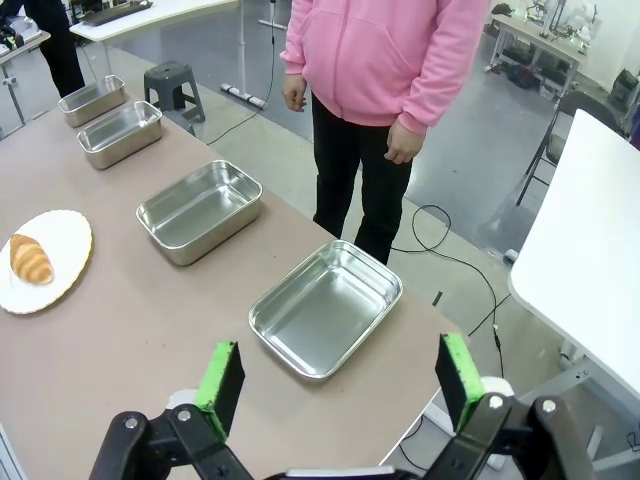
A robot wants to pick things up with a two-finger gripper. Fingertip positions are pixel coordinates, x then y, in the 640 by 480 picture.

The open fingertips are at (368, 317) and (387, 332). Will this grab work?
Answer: Yes

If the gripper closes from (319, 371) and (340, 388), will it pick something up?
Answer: No

